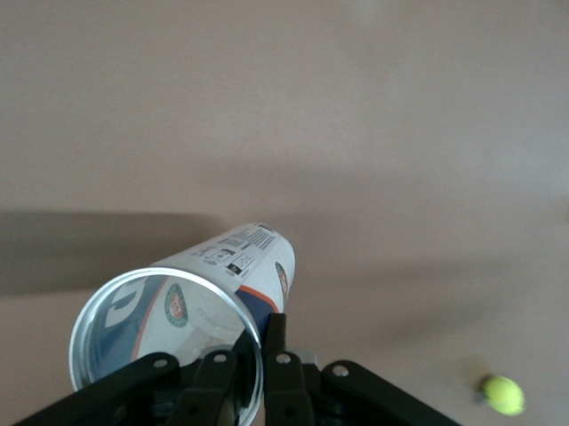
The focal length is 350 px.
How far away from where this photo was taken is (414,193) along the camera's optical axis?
505 mm

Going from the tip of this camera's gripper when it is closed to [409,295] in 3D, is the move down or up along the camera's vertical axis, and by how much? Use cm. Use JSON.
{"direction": "down", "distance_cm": 6.1}

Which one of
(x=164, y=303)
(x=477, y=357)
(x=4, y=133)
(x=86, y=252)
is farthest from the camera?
(x=477, y=357)

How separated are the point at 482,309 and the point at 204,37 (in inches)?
25.17

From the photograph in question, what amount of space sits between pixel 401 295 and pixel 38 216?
476mm

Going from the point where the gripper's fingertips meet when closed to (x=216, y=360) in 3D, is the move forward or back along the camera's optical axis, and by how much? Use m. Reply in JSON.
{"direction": "back", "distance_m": 0.046}

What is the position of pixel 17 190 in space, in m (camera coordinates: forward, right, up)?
(0.297, -0.235, 0.023)

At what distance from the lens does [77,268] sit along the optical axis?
0.33 metres

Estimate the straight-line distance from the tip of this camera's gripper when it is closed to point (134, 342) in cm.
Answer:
6.6

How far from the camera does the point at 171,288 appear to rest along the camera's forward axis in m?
0.20

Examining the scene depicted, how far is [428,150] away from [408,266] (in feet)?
0.58

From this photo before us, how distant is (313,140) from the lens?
416mm

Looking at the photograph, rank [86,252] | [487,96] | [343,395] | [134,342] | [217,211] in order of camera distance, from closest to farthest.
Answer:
1. [343,395]
2. [134,342]
3. [86,252]
4. [217,211]
5. [487,96]

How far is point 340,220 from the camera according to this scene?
456mm

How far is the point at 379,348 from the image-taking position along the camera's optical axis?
1.750 ft

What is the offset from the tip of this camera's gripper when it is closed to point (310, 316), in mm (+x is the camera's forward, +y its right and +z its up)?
(299, 42, -72)

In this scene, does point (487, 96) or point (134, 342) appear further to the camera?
point (487, 96)

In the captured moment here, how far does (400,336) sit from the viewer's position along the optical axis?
1.805 feet

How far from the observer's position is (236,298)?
13.0 cm

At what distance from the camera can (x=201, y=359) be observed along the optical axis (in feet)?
0.40

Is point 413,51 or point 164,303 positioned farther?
point 413,51

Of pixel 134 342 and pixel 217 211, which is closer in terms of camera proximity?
pixel 134 342

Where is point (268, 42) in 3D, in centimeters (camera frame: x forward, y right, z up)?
(36.9, -2.0, 18.8)

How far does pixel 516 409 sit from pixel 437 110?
0.58 m

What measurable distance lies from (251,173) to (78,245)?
0.19m

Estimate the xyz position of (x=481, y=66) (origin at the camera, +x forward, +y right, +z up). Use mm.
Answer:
(515, 293, 228)

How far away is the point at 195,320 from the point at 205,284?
0.08m
